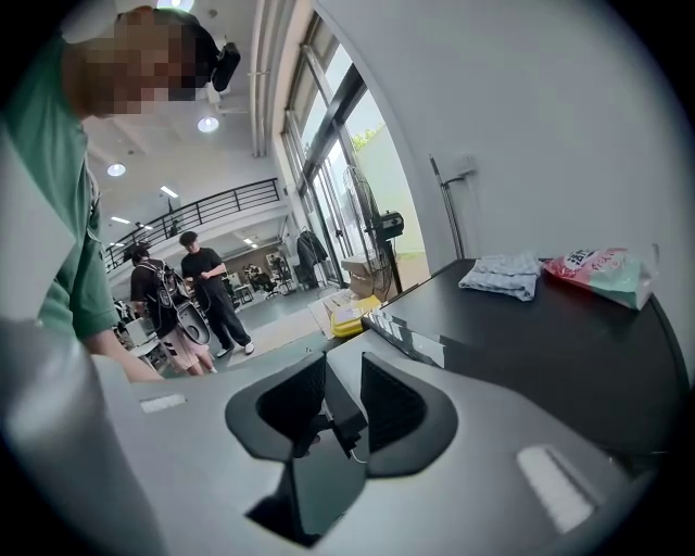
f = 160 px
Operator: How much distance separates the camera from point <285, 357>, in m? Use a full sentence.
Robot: The range from the camera to point <285, 357> is 1.674 meters.
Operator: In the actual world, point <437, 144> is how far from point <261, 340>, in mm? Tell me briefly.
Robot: Straight-line distance, point <437, 144> to point <261, 340>: 2954 millimeters.
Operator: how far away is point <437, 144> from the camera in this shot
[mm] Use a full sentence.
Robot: Seen from the camera, point <437, 144> lies at a depth of 647 millimeters.
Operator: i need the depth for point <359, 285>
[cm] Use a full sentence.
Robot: The z-distance from the camera to point <359, 285> is 160.6 centimeters.
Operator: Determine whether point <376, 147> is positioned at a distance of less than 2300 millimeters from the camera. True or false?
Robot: true
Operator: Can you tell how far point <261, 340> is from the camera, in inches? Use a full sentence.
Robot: From the lens, point <261, 340> is about 89.7 inches away.
